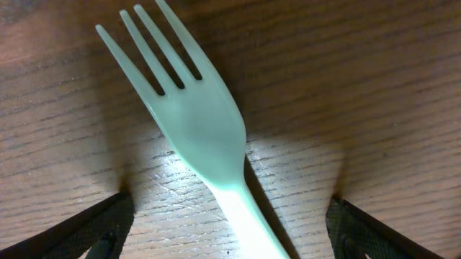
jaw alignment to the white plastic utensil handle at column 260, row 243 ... Right by 1.4 cm / down by 1.5 cm
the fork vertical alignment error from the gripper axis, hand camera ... Up by 4.5 cm
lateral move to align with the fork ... Left by 1.0 cm
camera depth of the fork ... 7.2 cm
